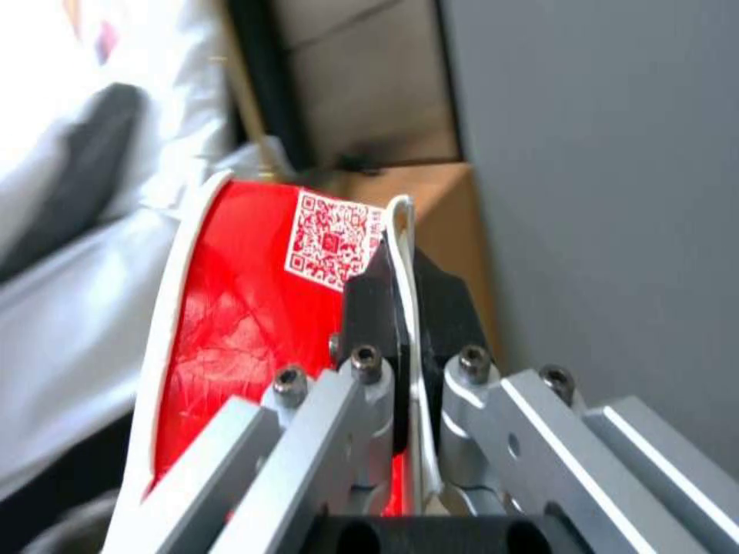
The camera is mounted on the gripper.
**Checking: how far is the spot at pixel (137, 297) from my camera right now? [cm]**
60.9cm.

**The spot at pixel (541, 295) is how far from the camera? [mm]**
550mm.

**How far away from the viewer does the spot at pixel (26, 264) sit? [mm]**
560mm.

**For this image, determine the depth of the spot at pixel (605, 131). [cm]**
41.1cm.

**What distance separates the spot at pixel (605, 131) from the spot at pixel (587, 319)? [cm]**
19.7cm.

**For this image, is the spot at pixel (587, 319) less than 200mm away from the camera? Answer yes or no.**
No.

